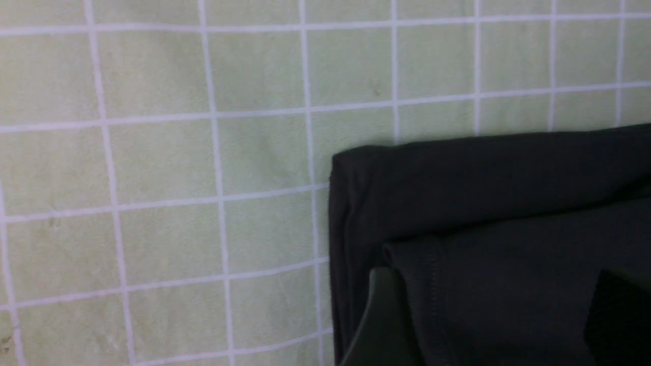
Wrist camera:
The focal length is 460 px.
camera-to-shirt seen at column 483, row 203 minus camera-to-tablecloth seen at column 152, row 177?
A. 2.1 centimeters
B. 4.0 centimeters
B
camera-to-point column 637, row 211 minus camera-to-point column 107, row 92?
A. 5.2 centimeters
B. 1.7 centimeters
C. 2.9 centimeters
D. 9.2 centimeters
A
distance camera point column 65, row 326
A. 13.8 centimeters
B. 21.6 centimeters
C. 33.7 centimeters
B
Could you estimate how far point column 198, row 83 is from the camera?
A. 74.1 centimeters
B. 21.5 centimeters
C. 40.0 centimeters
D. 137.5 centimeters
B
Distance of point column 8, row 304 from the lens?
A. 20.8 centimeters
B. 33.0 centimeters
A
